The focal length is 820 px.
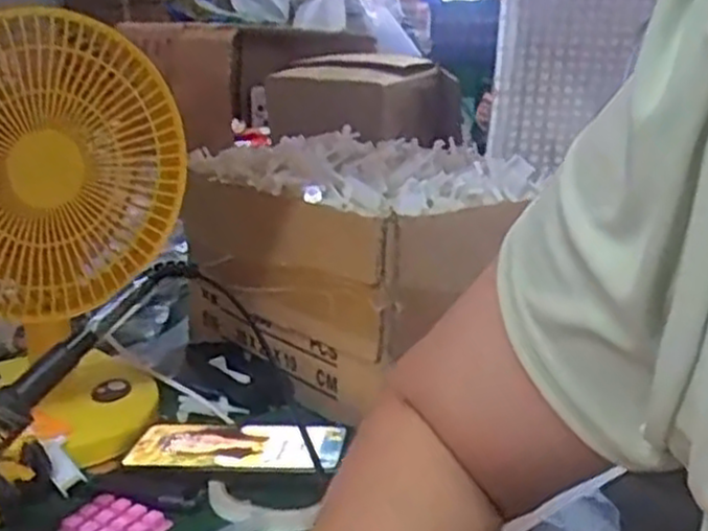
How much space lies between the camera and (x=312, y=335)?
0.674 meters

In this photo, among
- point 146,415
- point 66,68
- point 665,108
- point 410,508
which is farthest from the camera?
point 146,415

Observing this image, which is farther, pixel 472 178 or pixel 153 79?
pixel 472 178

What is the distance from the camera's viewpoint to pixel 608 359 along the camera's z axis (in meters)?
0.288

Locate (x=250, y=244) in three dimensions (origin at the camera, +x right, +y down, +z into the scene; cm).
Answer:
(-9.9, -2.0, 77.8)

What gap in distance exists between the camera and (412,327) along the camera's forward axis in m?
0.624

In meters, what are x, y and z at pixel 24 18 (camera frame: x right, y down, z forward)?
(-0.215, -0.161, 0.523)

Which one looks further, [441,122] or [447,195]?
[441,122]

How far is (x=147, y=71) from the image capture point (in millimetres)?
589

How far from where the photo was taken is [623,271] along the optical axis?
268mm

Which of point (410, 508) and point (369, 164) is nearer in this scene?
point (410, 508)

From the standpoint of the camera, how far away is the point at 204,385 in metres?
0.706

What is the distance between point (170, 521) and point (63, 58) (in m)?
0.326

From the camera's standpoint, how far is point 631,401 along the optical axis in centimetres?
28.8

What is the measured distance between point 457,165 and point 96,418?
15.51 inches

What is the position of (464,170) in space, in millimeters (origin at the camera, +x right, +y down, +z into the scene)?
(102, -88, 766)

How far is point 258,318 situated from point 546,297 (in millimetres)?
441

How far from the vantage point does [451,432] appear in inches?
15.64

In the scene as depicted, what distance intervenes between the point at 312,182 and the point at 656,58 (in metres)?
0.437

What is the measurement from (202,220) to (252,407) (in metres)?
0.176

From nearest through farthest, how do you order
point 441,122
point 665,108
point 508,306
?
point 665,108
point 508,306
point 441,122

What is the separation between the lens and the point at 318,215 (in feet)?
2.144

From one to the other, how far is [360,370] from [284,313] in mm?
92
